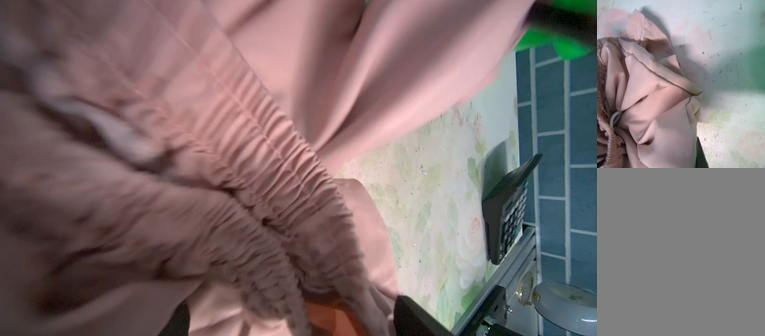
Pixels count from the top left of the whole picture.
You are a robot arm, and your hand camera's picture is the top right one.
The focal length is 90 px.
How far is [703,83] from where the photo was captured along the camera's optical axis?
0.17m

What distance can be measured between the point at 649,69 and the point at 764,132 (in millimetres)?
194

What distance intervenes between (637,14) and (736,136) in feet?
0.90

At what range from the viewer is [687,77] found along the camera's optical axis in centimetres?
18.2

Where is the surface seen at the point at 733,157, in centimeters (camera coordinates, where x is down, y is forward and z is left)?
(11.8, 14.8, -8.9)

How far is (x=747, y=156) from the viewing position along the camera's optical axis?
0.455 ft

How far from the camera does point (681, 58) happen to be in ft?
0.62

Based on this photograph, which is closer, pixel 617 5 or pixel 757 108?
pixel 757 108

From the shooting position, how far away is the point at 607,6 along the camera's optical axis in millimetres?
282

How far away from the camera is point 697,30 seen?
173mm

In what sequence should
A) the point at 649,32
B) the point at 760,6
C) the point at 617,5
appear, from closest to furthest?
the point at 760,6 < the point at 649,32 < the point at 617,5

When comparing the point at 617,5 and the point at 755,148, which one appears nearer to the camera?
the point at 755,148

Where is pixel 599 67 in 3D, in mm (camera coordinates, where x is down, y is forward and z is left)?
(-25, 171, 131)

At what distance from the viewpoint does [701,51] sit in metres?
0.17

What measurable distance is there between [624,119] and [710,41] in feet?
0.64

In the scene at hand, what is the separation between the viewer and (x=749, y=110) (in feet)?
0.45

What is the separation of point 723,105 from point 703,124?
0.05m
